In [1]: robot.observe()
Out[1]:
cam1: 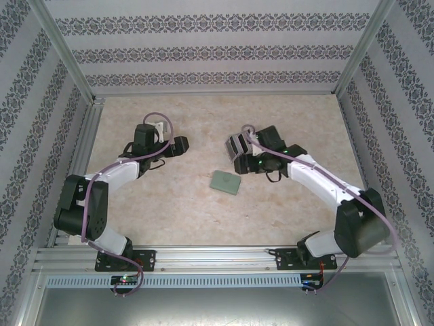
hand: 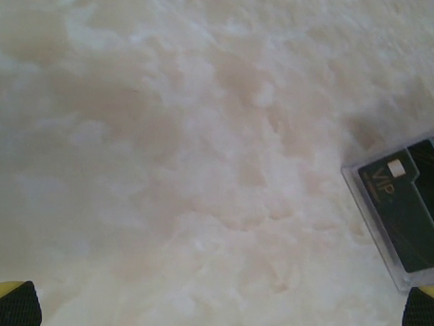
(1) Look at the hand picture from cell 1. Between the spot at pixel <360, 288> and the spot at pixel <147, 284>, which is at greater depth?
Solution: the spot at pixel <360, 288>
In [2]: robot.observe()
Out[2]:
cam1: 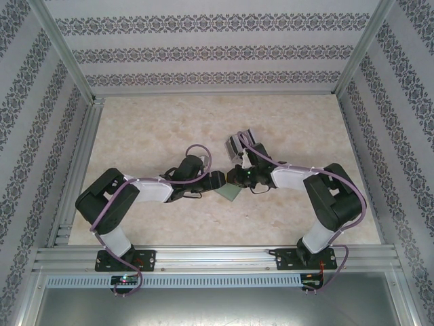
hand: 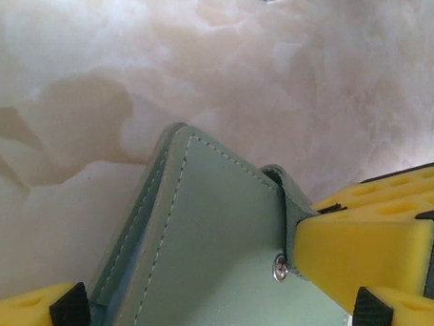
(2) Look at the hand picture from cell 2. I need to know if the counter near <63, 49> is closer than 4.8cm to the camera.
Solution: no
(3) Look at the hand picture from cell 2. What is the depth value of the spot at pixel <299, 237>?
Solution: around 11.3cm
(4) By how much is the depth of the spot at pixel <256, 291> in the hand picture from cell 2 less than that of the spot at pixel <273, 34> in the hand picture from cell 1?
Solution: 19.0cm
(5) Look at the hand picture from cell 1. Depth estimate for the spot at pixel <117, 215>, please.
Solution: around 19.4cm
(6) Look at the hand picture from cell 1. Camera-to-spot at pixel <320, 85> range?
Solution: around 31.3cm
